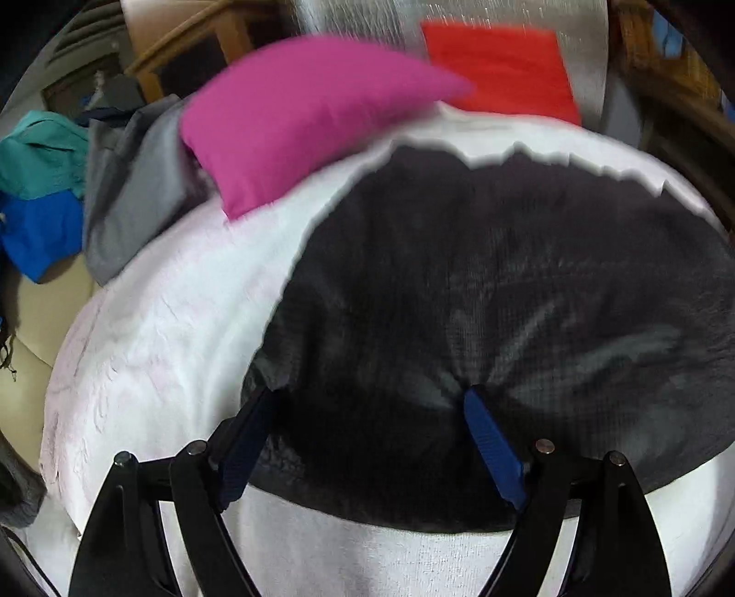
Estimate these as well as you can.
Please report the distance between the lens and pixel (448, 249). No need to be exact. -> About 15 cm.
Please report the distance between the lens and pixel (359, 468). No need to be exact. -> About 10 cm.
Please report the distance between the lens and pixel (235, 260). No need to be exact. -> About 26 cm.
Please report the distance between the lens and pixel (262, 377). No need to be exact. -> About 13 cm.
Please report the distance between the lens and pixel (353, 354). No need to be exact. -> About 13 cm.
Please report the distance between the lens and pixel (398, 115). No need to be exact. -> About 32 cm.
